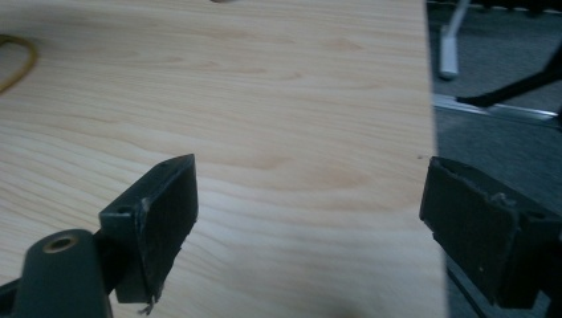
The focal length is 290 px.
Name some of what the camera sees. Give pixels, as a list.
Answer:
- ring (17, 62)

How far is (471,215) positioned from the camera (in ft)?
0.243

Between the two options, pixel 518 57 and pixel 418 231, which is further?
pixel 518 57

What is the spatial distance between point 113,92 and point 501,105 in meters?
1.389

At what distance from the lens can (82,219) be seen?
0.533ft

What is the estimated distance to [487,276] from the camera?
69mm

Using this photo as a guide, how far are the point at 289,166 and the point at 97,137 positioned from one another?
0.466ft

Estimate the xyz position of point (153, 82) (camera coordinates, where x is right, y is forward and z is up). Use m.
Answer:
(-0.112, 0.252, 0.067)

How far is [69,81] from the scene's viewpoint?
0.847ft

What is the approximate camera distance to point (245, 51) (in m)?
0.284

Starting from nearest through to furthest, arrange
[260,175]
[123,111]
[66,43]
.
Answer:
[260,175]
[123,111]
[66,43]

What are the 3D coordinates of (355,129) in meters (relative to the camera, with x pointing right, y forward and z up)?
(0.054, 0.206, 0.021)

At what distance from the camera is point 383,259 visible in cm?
14.3

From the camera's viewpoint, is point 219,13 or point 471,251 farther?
point 219,13

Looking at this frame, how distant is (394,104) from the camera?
0.224 metres

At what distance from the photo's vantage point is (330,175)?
0.179 m

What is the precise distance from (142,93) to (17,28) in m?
0.234

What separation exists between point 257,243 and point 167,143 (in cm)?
10.0
